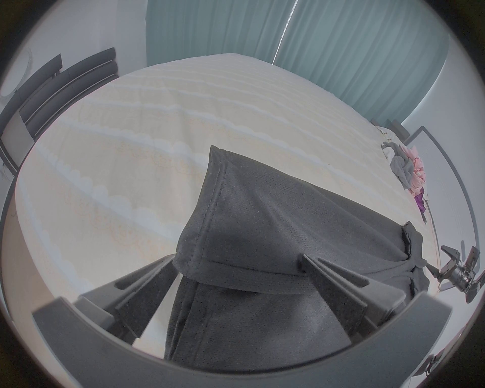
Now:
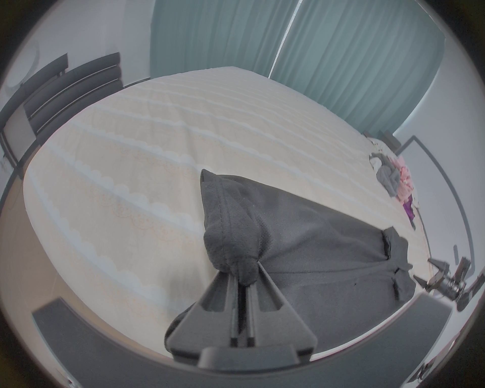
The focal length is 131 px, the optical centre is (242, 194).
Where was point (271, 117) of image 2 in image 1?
[281, 100]
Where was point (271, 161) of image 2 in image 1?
[287, 149]
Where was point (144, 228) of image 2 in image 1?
[127, 244]
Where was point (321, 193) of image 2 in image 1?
[344, 187]
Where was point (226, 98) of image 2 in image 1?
[228, 80]
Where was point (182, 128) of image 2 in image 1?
[177, 112]
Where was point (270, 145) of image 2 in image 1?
[284, 129]
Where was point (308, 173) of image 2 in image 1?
[329, 163]
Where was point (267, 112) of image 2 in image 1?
[275, 95]
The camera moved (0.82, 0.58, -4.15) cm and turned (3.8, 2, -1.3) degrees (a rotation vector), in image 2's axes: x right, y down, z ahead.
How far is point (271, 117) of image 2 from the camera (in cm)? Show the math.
In image 1: (281, 100)
Lens distortion: too large to triangulate
Estimated depth ≈ 33.6 cm
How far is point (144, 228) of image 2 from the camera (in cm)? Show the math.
In image 1: (127, 244)
Lens distortion: too large to triangulate
Estimated depth ≈ 11.0 cm
